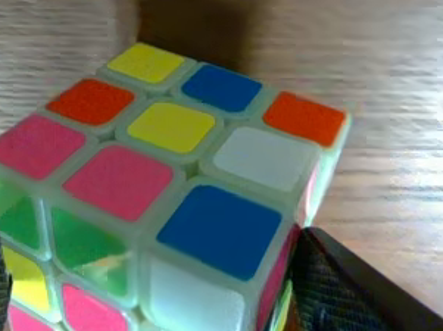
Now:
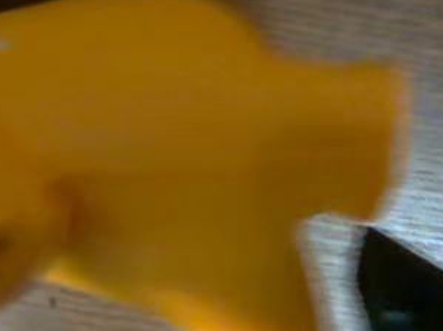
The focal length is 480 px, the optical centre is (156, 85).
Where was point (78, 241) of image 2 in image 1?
out of view
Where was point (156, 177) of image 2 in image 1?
out of view
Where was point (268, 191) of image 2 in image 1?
out of view
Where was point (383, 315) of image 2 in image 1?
on the gripper
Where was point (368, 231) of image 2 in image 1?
on the gripper
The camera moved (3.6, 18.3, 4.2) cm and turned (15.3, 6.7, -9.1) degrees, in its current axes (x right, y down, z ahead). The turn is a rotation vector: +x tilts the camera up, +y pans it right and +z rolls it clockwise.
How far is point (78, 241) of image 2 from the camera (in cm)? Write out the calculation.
Match in image 1: out of view, so can't triangulate
Estimated depth ≈ 8.1 cm
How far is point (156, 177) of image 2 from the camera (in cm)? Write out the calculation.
Match in image 1: out of view, so can't triangulate
Estimated depth ≈ 7.6 cm
